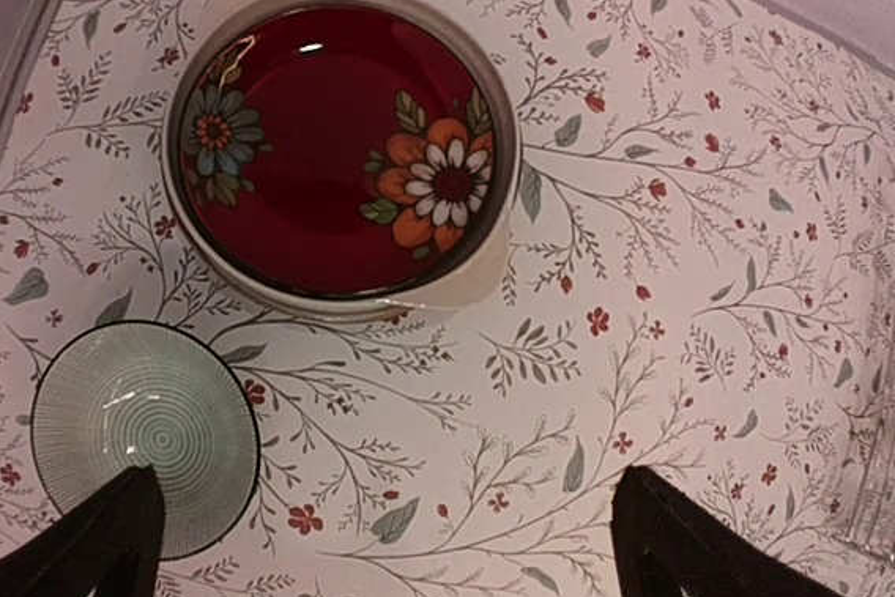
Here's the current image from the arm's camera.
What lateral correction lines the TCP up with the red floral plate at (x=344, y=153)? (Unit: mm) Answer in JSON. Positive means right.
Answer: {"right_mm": -22}
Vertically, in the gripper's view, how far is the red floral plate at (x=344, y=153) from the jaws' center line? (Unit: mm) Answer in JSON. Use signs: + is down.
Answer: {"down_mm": -8}
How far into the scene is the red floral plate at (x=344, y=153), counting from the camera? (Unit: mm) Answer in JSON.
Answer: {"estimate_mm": 268}
